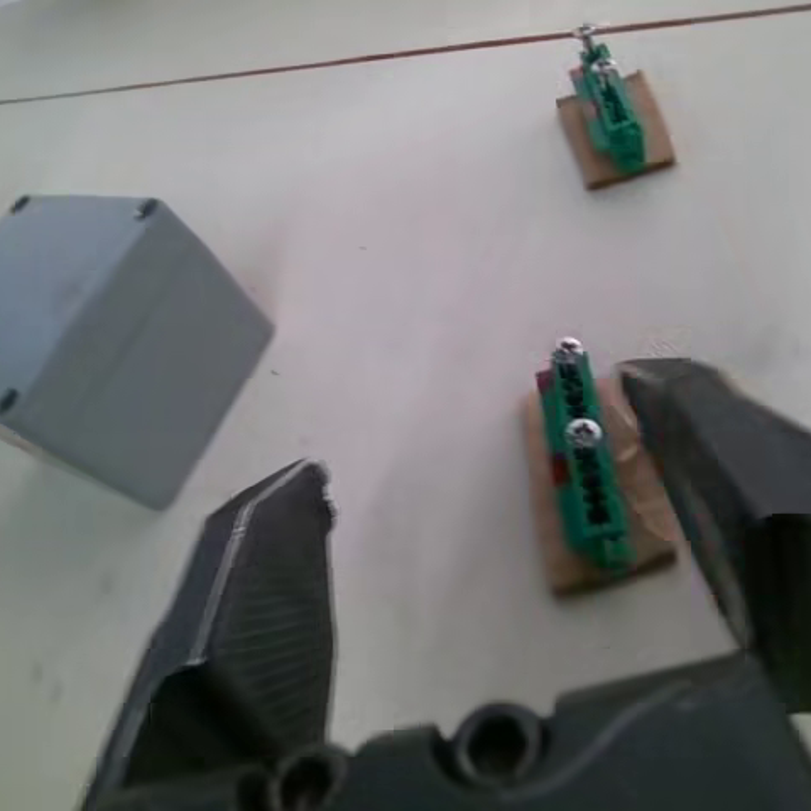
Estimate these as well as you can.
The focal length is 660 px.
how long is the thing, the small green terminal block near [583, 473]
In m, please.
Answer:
0.046 m
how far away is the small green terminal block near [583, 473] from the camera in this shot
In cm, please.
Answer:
13.0 cm
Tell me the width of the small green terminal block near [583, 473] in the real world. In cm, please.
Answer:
1.3 cm
